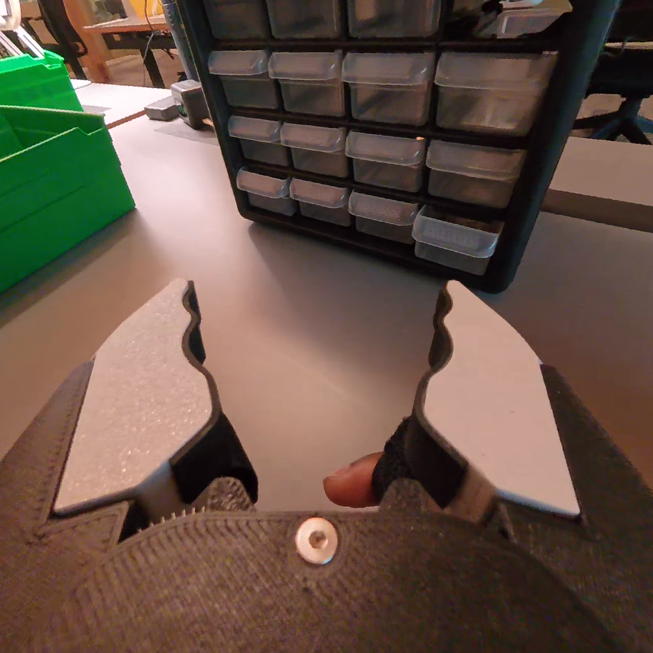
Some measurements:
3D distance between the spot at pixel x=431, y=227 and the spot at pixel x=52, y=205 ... 35.7 centimetres.
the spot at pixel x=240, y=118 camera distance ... 28.3 centimetres.
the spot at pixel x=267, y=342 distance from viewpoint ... 25.8 centimetres.
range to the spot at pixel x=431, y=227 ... 24.4 centimetres.
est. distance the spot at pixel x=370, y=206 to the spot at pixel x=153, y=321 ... 21.6 centimetres.
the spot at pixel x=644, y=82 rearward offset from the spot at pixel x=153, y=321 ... 123.1 centimetres.
